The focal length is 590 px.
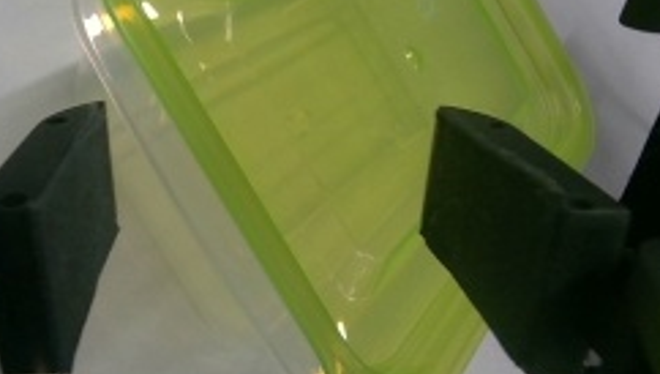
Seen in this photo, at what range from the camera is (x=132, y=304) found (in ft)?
0.43

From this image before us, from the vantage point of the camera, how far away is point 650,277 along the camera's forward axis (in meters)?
0.08

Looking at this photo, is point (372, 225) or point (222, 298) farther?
point (372, 225)

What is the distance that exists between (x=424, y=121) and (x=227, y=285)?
0.374 ft

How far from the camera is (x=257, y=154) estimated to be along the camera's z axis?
16.9 centimetres

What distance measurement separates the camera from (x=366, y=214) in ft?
0.64

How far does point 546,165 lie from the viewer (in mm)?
95

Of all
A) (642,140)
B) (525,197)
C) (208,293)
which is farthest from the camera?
(642,140)

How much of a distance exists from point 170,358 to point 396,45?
0.480ft

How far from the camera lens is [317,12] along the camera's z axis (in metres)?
0.20

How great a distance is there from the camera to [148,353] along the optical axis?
130 millimetres

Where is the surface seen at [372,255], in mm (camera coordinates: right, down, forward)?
(12, 21, 191)

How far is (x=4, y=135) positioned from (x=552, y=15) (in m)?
0.31

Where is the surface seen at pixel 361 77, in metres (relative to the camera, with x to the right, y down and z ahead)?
(0.010, -0.038, 0.212)

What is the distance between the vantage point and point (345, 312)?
0.17m

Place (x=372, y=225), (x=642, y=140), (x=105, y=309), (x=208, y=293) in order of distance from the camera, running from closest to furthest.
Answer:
(x=105, y=309) < (x=208, y=293) < (x=372, y=225) < (x=642, y=140)

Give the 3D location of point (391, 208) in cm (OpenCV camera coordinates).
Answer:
(1.9, 0.7, 20.4)

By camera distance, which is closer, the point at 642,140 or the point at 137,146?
the point at 137,146

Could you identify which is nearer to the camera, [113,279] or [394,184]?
[113,279]

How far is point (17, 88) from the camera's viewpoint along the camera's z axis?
0.12 metres

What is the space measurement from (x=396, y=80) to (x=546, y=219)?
0.476 feet
